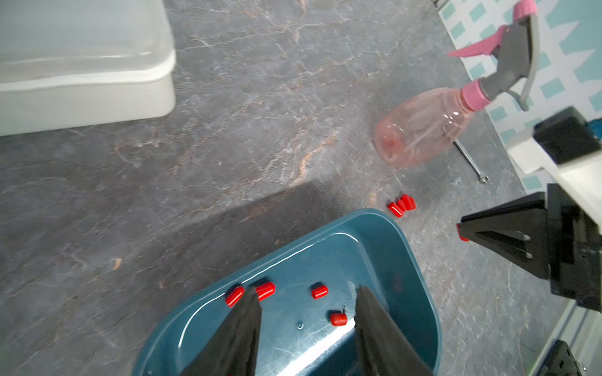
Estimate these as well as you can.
<question>Has the white case at (81, 81) got more than 10 inches of space between it and the camera?</question>
<answer>no</answer>
<question>Ranking the surface at (157, 129) and the surface at (110, 281) by distance from the camera, which comes out farther?</question>
<answer>the surface at (157, 129)</answer>
<question>dist the white case at (81, 81) to the surface at (110, 281), in inches?</question>
<answer>approx. 5.7 inches</answer>
<question>I'm trying to figure out if the surface at (492, 23) or the surface at (184, 102) is closer to the camera. Which?</question>
<answer>the surface at (184, 102)</answer>
<question>How far away from the viewer does the surface at (454, 67) sit, in inches?</question>
<answer>approx. 19.3 inches</answer>
<question>From the camera, how far is the surface at (294, 66), in inches?</question>
<answer>approx. 12.1 inches</answer>
